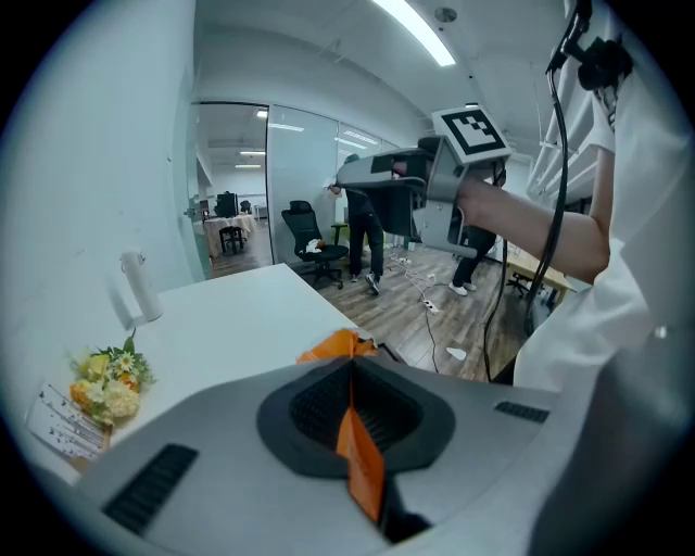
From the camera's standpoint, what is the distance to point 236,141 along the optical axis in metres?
3.322

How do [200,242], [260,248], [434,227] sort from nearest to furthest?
1. [434,227]
2. [200,242]
3. [260,248]

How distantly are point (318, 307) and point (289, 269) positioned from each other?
28.3 centimetres

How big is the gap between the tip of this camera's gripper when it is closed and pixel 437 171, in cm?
17.3

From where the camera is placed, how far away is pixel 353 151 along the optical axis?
226.8cm

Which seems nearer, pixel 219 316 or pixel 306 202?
pixel 219 316

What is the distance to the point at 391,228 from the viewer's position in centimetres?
22.2

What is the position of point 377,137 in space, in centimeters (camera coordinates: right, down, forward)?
(55.1, -256.9, 240.4)

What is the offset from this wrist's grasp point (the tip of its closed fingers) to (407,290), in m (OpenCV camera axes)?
(0.776, 0.110, 1.918)

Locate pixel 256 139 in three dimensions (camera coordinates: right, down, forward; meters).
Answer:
(-2.532, -3.892, 3.399)

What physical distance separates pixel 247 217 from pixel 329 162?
1.787 metres

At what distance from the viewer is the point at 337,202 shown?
8.052ft

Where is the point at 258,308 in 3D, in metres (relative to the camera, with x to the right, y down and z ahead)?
(-0.244, 0.087, 0.416)

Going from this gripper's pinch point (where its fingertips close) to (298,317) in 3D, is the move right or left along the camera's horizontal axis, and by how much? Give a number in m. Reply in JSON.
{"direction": "left", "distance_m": 0.133}

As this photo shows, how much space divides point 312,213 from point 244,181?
4.167m

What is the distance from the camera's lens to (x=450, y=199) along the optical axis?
0.133 meters

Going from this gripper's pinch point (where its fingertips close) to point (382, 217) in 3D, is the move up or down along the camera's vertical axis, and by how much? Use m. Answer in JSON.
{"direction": "up", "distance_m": 0.138}

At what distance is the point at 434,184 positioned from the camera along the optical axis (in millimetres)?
133

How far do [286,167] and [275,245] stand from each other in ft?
3.499

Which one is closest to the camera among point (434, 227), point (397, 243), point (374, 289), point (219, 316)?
point (434, 227)

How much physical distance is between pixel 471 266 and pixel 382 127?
288.9cm

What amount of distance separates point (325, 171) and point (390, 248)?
2240mm

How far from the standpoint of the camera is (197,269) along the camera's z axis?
103.2 centimetres

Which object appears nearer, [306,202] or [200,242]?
[200,242]

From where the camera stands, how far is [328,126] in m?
1.847

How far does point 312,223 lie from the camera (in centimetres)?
200.4

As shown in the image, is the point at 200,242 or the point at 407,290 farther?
the point at 407,290
